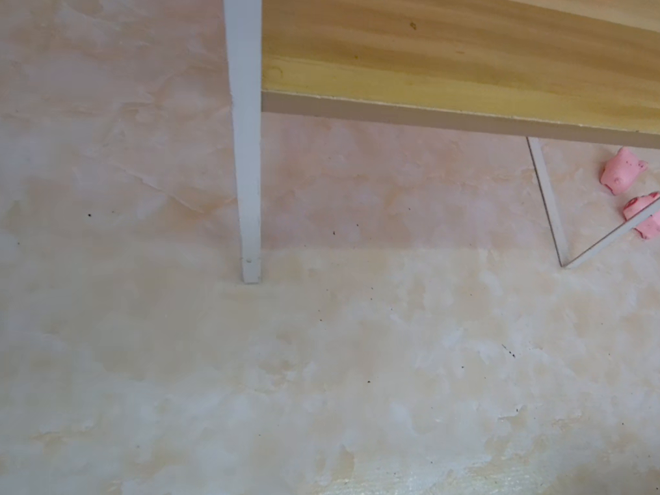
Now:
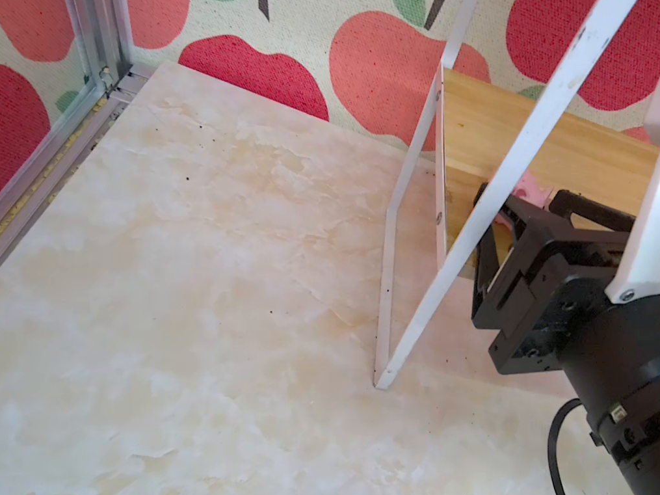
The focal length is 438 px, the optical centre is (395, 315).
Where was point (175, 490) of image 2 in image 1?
out of view
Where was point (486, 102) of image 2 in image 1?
out of view
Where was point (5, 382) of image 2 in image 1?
out of view
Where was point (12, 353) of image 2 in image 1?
out of view
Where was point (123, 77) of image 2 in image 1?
out of view
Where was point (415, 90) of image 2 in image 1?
out of view
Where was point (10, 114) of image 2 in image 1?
out of view
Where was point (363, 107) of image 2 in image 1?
out of view
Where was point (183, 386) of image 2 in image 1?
out of view
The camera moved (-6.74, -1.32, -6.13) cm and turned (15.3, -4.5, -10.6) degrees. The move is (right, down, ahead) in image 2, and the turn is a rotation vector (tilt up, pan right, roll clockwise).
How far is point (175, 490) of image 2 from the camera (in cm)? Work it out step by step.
In image 1: out of view, so can't triangulate
Depth by eye ≈ 29.8 cm
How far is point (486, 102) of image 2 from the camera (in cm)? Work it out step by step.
In image 1: out of view, so can't triangulate
Depth by eye ≈ 35.7 cm
